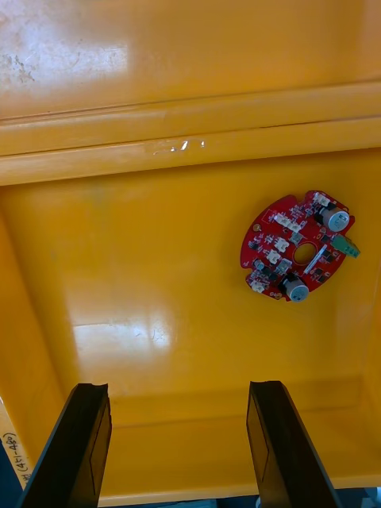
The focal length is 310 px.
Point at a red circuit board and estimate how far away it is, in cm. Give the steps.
Pixel: (265, 235)
Endpoints: (264, 293), (327, 194)
Apparent span = √((327 - 264)² + (293 - 194)²) = 117 px
Real span ≈ 9.0 cm
Depth = focal length × real span / apparent span = 310 × 9.0 / 117 = 23.8 cm
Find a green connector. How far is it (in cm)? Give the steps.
Pixel: (339, 242)
Endpoints: (333, 238), (358, 254)
Apparent span = √((358 - 333)² + (254 - 238)²) = 30 px
Real span ≈ 2.3 cm
Depth = focal length × real span / apparent span = 310 × 2.3 / 30 = 23.8 cm
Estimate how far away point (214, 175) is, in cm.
23.0
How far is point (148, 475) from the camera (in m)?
0.286
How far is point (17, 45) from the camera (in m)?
0.198
